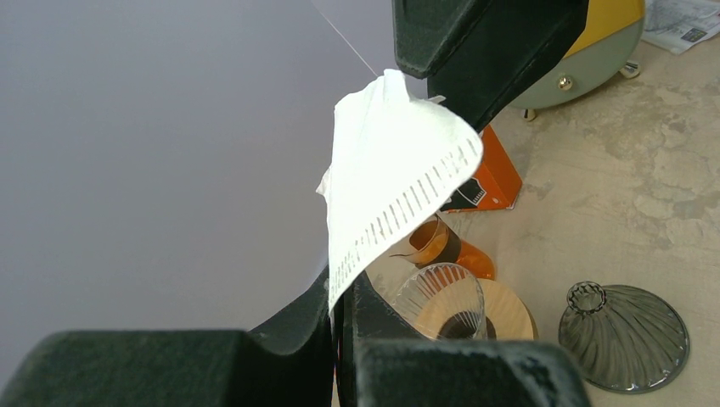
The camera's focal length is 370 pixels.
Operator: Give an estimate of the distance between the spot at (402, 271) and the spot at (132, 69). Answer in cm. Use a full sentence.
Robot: A straight line from the spot at (402, 271) to the spot at (132, 69) would be 58.5 centimetres long.
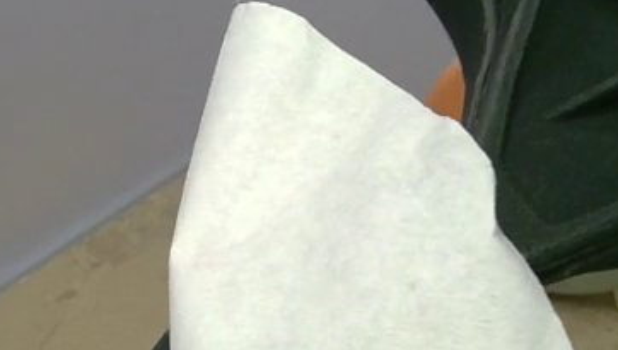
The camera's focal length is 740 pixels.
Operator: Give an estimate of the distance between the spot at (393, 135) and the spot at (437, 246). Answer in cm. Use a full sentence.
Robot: A straight line from the spot at (393, 135) to the spot at (437, 246) would be 2.2 centimetres long.
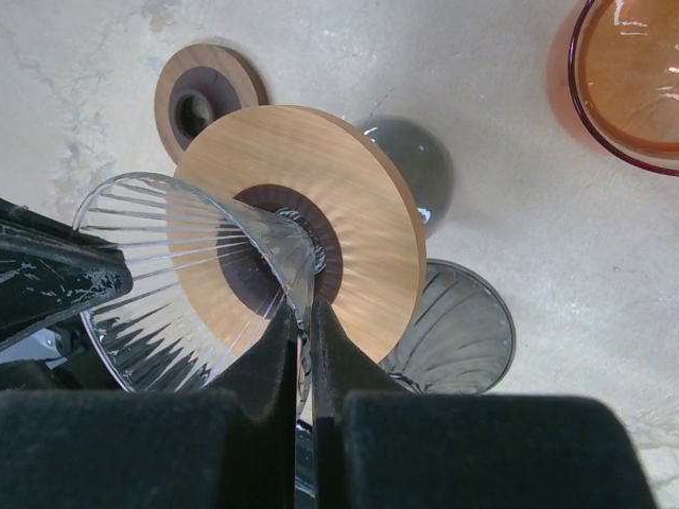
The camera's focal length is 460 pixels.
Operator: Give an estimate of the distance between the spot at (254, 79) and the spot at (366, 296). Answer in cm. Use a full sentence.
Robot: A straight line from the spot at (254, 79) to the spot at (366, 296) would be 21.2 centimetres long.
